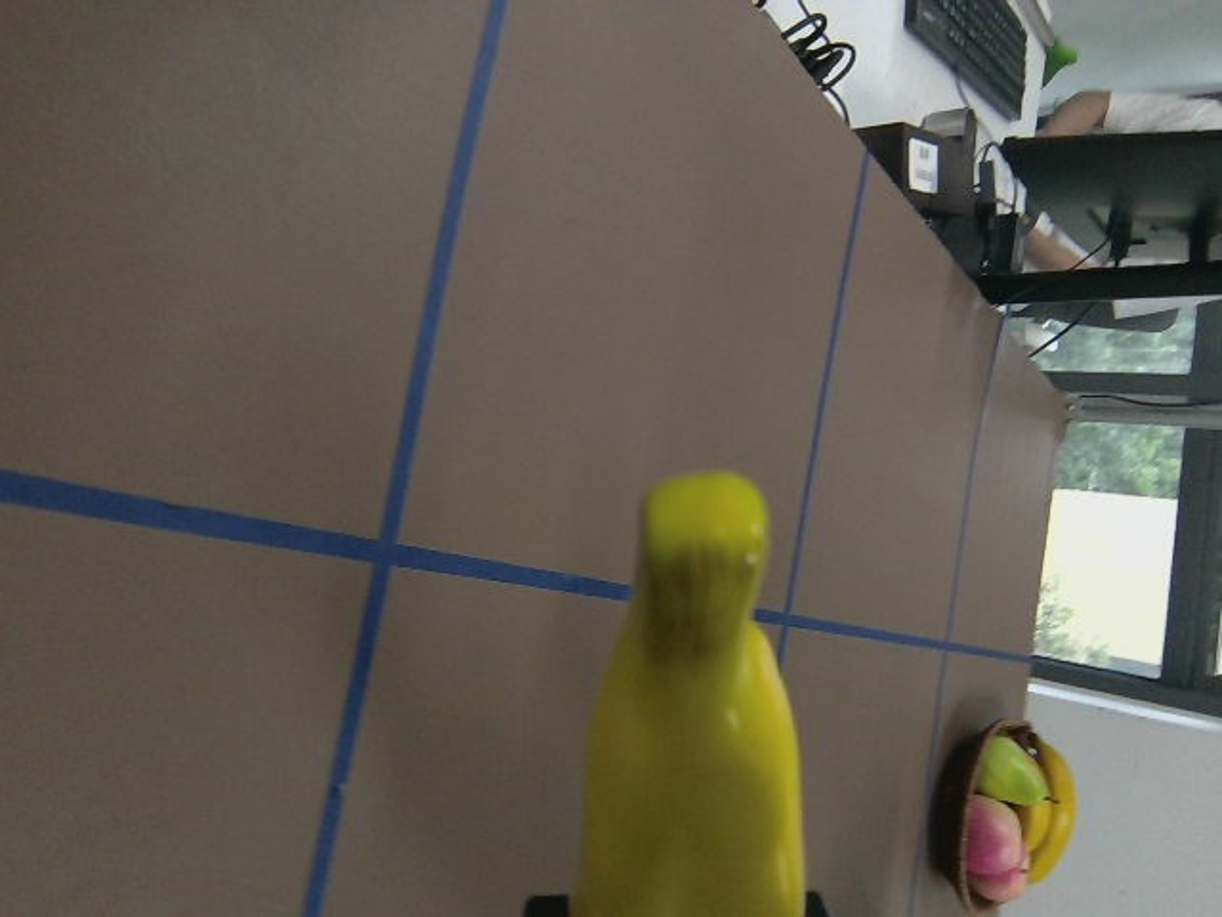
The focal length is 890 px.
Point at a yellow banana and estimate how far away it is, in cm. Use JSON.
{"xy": [694, 793], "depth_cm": 14.1}
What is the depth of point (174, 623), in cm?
32.5
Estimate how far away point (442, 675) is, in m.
0.426
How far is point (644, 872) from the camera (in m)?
0.143
